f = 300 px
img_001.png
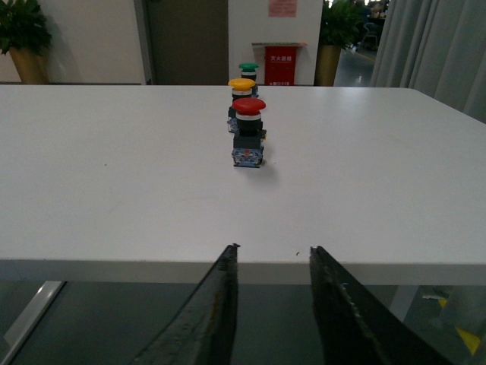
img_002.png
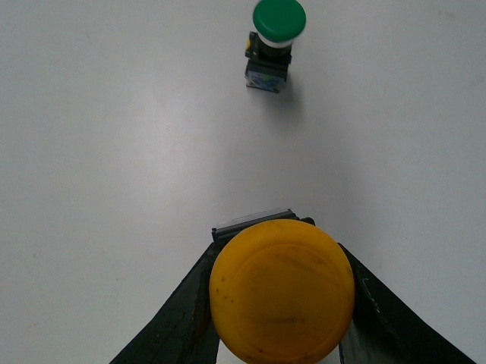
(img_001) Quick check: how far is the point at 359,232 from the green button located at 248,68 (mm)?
403 mm

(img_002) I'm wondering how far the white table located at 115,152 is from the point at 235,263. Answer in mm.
217 mm

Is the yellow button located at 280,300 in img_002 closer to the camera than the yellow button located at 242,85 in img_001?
yes

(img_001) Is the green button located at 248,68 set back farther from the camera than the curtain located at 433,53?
no

